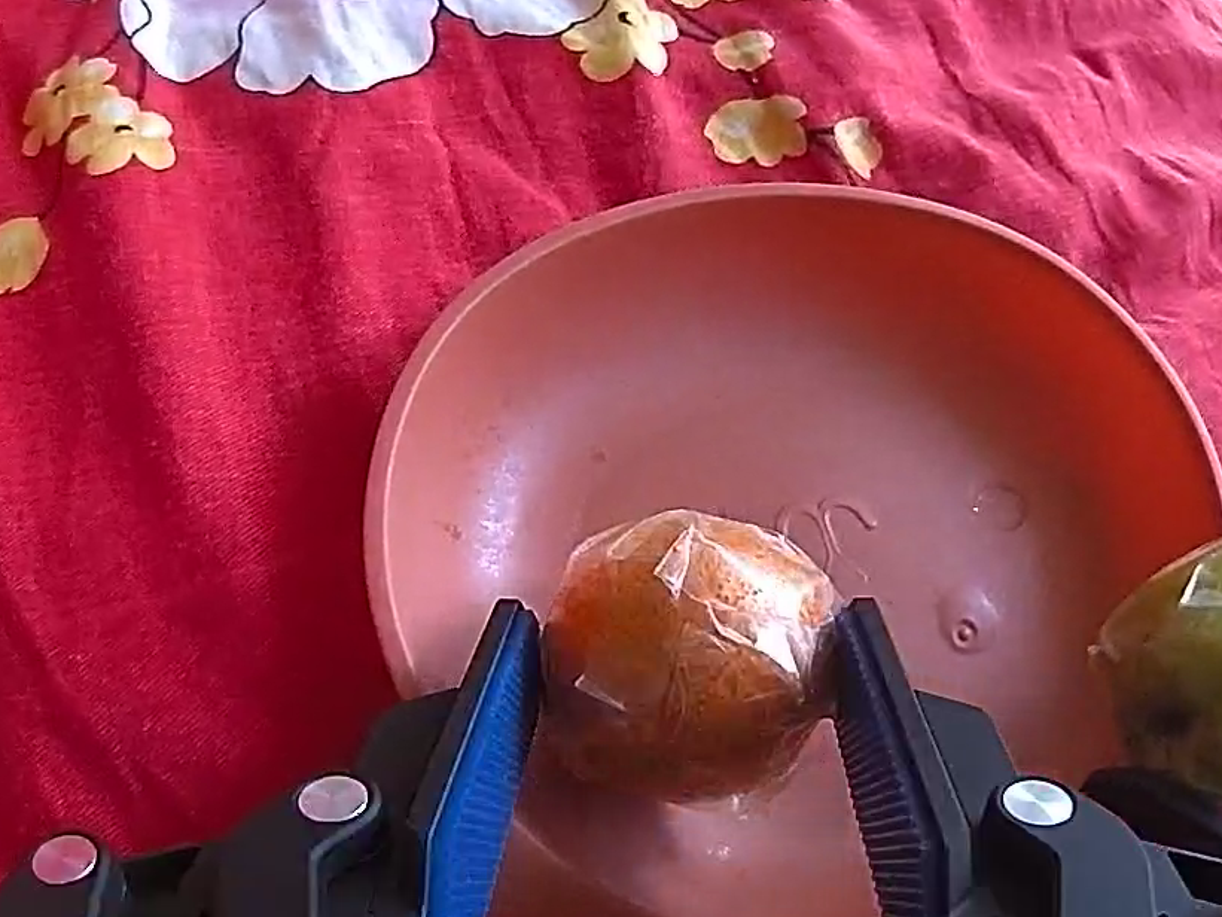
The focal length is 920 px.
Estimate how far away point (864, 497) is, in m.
0.17
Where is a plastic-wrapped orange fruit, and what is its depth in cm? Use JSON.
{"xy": [683, 630], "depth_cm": 10.9}
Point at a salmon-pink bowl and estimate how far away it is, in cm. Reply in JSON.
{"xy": [890, 381], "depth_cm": 17.6}
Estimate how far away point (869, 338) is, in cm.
17.7
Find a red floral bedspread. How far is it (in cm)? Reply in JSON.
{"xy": [23, 100], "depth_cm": 15.7}
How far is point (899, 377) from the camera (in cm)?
17.6
